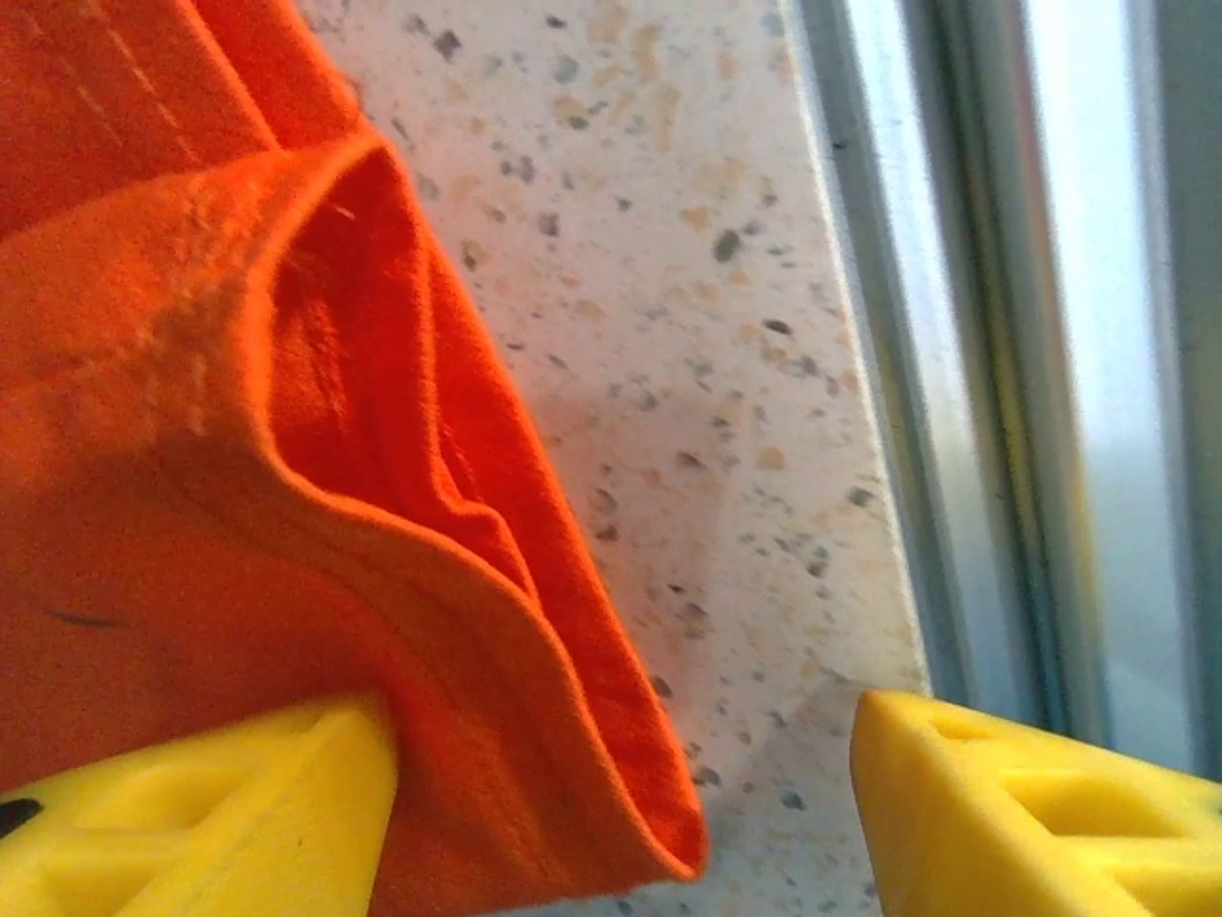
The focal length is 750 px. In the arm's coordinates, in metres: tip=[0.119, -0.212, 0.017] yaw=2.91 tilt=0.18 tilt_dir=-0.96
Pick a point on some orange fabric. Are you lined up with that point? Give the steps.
Orange fabric: pixel (388, 482)
Going straight down, the gripper lands at: (621, 730)
Error right in the image ≈ -0.025 m
Error up in the image ≈ 0.034 m
Image right, in the arm's axes = (cos(yaw), sin(yaw)) = (cos(2.91), sin(2.91)) = (-0.973, 0.230)
Image up, in the arm's axes = (-sin(yaw), cos(yaw)) = (-0.230, -0.973)
Move = error right * image right + error up * image up = -0.025 * (-0.973, 0.230) + 0.034 * (-0.230, -0.973) = (0.017, -0.039) m
Goal = tip + move = (0.119, -0.212) + (0.017, -0.039) = (0.136, -0.251) m
Distance to move = sqrt(0.017^2 + (-0.039)^2) = 0.043 m
Lined up (within 0.02 m)? 0.043 >= 0.02, so no
